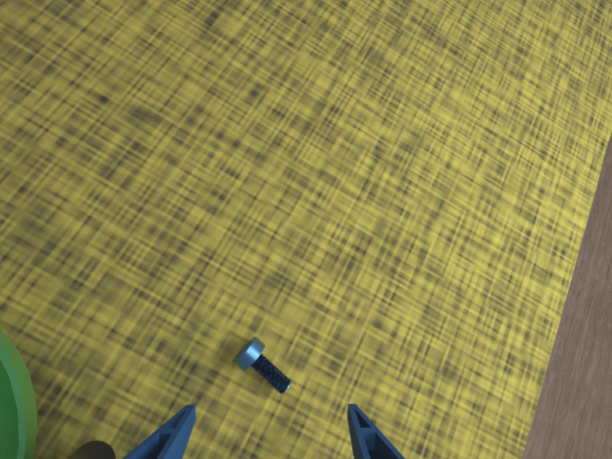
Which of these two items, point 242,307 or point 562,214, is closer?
point 242,307

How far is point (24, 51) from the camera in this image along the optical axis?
0.25m

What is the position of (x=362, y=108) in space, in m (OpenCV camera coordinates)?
(0.053, -0.113, 0.304)

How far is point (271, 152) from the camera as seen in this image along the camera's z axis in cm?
27.6

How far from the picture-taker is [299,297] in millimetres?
256

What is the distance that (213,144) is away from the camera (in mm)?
268

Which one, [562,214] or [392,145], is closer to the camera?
[392,145]

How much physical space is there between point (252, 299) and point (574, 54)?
1.480 feet

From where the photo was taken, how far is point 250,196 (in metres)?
0.27

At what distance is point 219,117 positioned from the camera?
274mm

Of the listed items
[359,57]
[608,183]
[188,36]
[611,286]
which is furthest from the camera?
[608,183]

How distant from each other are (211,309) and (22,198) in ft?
0.51

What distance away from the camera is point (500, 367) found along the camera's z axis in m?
0.28

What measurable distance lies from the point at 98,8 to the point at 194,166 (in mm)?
159

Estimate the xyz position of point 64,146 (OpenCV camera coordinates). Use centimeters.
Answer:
(-18.2, -6.3, 24.4)

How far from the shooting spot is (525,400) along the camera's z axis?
27.6cm

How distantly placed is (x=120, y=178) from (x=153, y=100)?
71mm
